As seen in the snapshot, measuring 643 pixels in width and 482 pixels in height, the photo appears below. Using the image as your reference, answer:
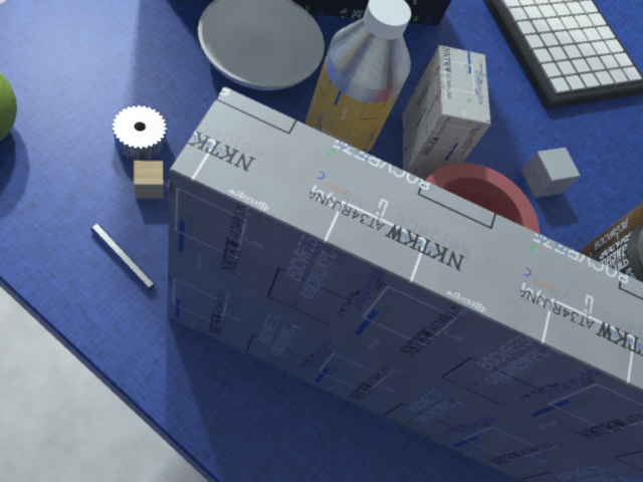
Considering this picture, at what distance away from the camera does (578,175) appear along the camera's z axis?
561 millimetres

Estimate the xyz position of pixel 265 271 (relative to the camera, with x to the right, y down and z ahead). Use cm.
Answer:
(-2.9, 1.6, 33.2)

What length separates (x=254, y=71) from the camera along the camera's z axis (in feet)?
1.865

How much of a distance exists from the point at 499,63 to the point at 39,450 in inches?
36.30

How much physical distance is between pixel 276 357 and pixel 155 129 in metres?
0.206

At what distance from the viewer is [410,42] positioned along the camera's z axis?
0.634 meters

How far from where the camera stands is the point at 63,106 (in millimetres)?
514

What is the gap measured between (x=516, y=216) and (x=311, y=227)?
278 millimetres

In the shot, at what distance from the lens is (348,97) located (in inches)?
18.43

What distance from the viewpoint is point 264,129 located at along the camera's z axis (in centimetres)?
30.5

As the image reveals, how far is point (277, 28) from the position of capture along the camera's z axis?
594 millimetres

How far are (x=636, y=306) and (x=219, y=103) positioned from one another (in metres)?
0.225

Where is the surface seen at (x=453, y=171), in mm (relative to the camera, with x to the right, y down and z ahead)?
(107, -56, 511)

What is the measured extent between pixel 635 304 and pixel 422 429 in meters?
0.191

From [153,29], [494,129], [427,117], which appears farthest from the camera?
[494,129]

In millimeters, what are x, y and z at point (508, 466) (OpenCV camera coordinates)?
(131, 158, 441)

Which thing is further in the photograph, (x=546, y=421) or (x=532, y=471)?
(x=532, y=471)

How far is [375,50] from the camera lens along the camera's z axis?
0.441m

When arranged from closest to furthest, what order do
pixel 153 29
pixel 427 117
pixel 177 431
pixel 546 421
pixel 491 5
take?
pixel 546 421
pixel 177 431
pixel 427 117
pixel 153 29
pixel 491 5

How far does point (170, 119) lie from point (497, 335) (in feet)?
1.139

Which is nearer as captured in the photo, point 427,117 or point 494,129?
point 427,117

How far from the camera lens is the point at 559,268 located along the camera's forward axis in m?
0.306

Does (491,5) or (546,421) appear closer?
(546,421)
